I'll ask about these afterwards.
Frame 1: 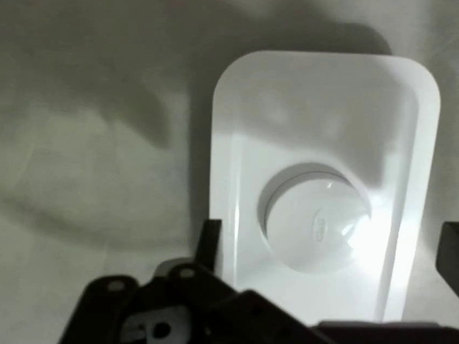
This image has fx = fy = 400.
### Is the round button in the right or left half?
right

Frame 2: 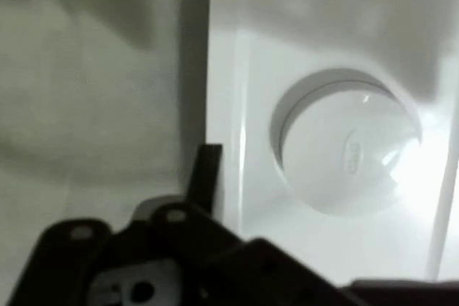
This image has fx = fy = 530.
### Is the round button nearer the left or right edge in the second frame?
right

